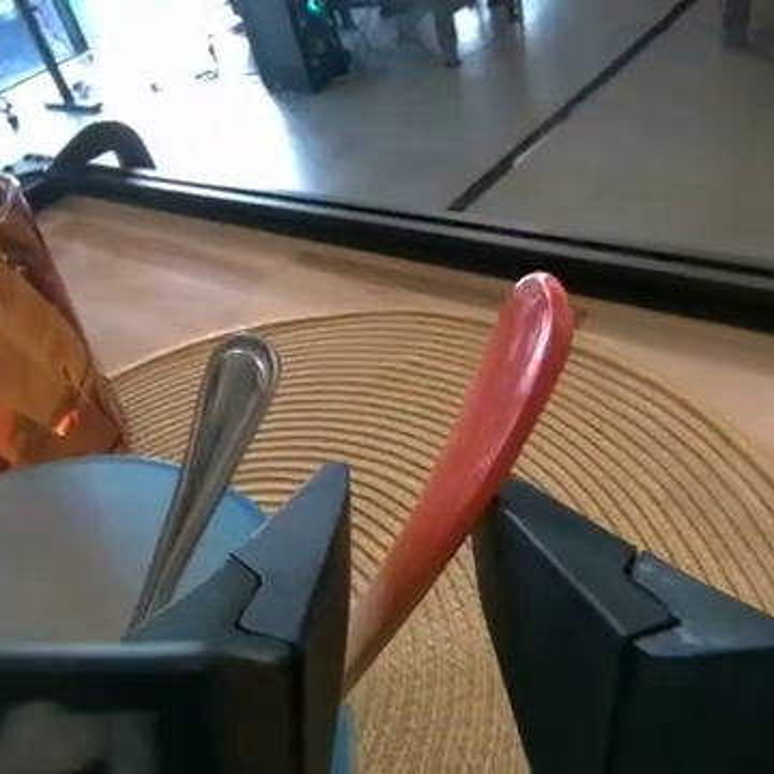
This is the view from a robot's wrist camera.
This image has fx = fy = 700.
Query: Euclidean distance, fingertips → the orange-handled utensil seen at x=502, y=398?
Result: 2.4 cm
